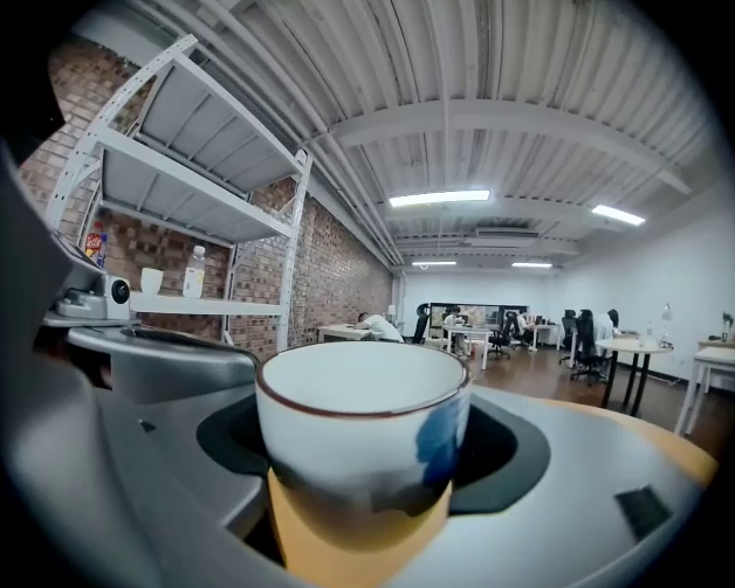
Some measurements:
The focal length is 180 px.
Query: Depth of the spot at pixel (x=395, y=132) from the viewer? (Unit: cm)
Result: 122.5
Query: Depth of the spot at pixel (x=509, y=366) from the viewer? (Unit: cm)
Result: 260.8
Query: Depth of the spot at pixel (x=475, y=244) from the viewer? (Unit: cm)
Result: 348.4
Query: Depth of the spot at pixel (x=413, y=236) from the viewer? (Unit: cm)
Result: 403.3
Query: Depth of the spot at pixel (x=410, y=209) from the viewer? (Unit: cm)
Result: 263.8
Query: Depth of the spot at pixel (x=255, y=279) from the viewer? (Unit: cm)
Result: 127.7
